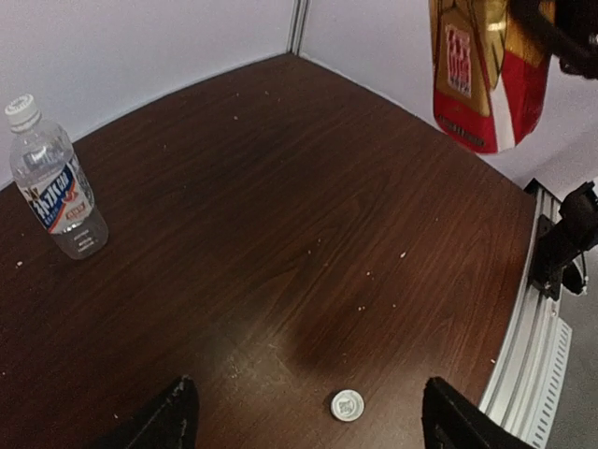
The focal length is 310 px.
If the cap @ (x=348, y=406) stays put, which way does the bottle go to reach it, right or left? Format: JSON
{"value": "right"}

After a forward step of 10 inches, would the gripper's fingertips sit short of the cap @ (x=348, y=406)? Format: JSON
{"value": false}

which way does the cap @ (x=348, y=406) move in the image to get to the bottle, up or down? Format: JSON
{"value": "up"}

